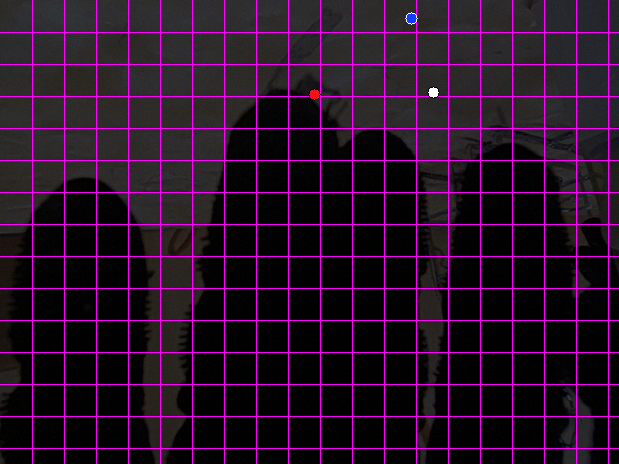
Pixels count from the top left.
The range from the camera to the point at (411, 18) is nineteen centimetres.
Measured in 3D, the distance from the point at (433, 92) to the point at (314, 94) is six centimetres.
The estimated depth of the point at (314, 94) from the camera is twenty-four centimetres.
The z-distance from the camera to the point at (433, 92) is twenty-five centimetres.
